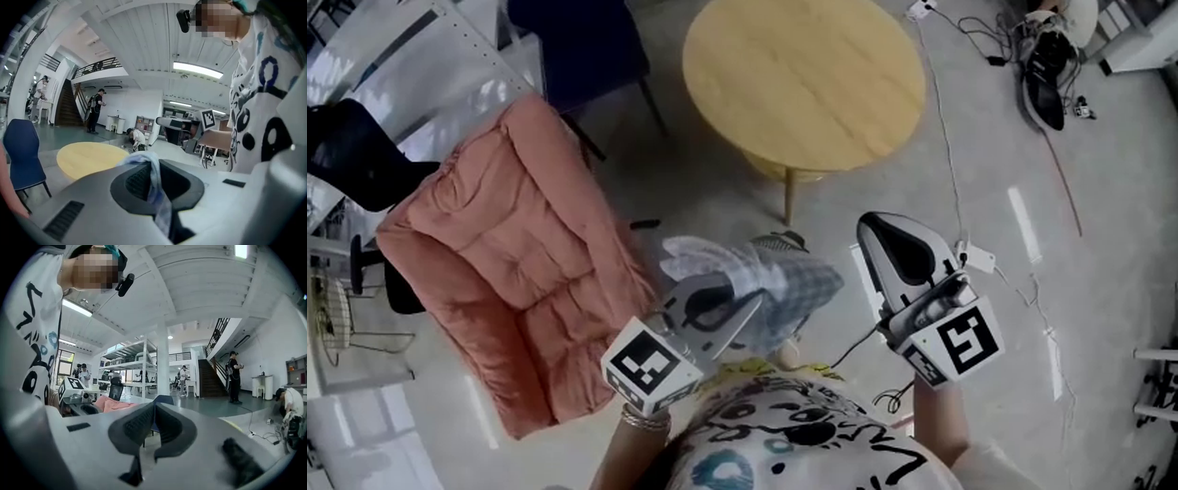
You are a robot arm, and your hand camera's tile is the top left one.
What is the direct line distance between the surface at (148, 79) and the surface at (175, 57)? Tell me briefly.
That's roughly 1.60 metres.
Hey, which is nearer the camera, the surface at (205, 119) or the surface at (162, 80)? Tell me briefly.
The surface at (205, 119) is nearer.
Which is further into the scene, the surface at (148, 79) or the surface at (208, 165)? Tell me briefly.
the surface at (148, 79)
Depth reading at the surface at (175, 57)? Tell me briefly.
Somewhere near 1.58 metres.
